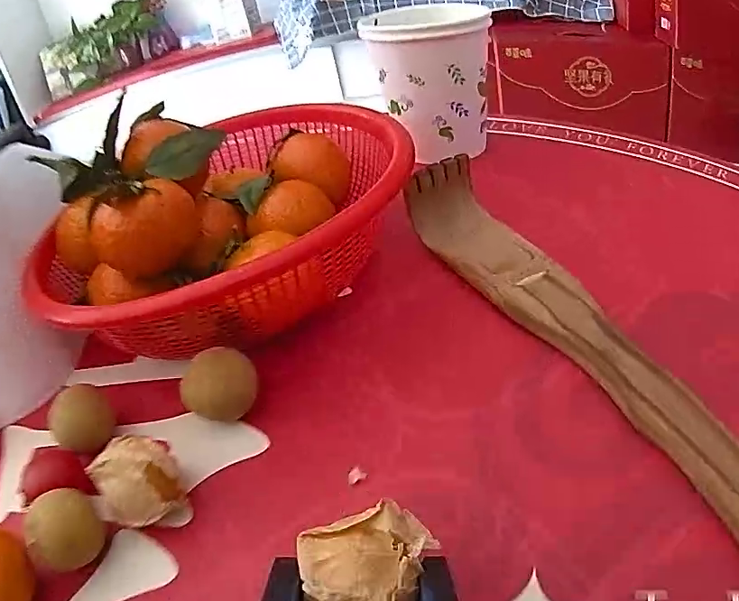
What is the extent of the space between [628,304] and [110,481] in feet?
0.619

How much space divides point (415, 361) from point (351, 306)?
0.042 metres

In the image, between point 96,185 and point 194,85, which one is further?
point 194,85

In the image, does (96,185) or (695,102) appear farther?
(695,102)

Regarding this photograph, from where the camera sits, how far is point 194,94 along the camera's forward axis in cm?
153.4

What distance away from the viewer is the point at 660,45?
3.412ft

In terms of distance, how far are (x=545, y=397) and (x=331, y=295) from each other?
0.084 m

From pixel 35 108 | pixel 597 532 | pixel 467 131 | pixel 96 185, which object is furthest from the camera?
pixel 35 108

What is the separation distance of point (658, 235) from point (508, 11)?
1261 millimetres

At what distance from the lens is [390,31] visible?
25.9 centimetres

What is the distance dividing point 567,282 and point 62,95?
6.662 feet

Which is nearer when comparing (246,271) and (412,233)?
(246,271)

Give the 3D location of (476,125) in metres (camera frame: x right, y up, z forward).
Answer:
(0.059, 0.099, 0.297)

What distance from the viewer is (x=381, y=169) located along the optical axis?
234mm

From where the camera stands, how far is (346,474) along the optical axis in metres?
0.159

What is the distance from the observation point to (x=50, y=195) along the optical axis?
231mm

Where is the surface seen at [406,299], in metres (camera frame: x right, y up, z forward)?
(0.014, 0.001, 0.218)

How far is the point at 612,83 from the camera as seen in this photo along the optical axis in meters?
1.111

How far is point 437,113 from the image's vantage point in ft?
0.934

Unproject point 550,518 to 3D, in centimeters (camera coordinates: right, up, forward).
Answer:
(5.0, -5.7, 13.6)

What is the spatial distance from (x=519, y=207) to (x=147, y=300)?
17.6 centimetres

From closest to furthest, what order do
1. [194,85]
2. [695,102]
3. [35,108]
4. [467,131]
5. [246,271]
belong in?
1. [246,271]
2. [467,131]
3. [695,102]
4. [194,85]
5. [35,108]

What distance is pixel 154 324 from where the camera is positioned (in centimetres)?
17.5
